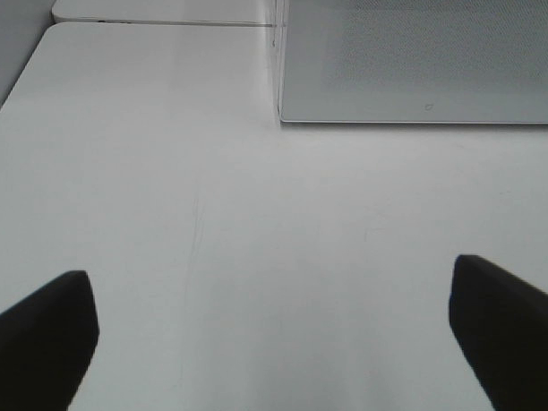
Looking at the point at (328,287) and the point at (117,55), the one further back is the point at (117,55).
The straight-line distance between the point at (328,287) and the point at (22,186) is 0.335 meters.
The estimated depth of the point at (102,344) from the camera is 0.366 meters.
The point at (35,367) and the point at (132,278) sit about 0.322 meters from each other.
The point at (35,367) and the point at (22,186) differ in depth, and the closer of them is the point at (35,367).
Relative to the camera, the point at (511,366) sits at a depth of 0.098 meters.
